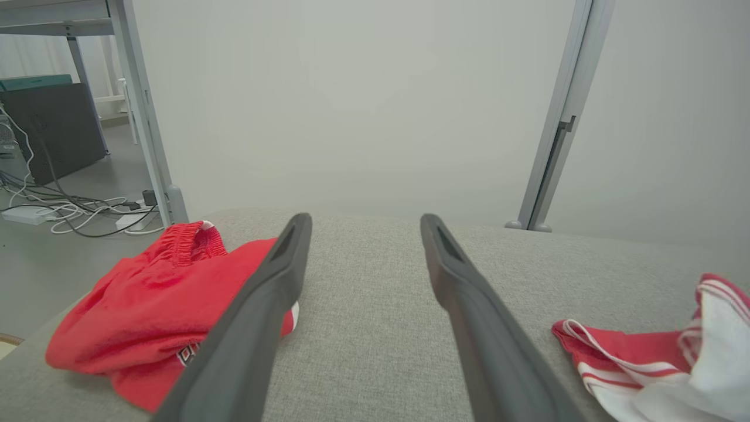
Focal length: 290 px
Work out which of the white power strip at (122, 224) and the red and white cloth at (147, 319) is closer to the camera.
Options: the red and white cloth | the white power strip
the red and white cloth
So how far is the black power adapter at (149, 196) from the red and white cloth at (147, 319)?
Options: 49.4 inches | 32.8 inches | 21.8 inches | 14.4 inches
49.4 inches
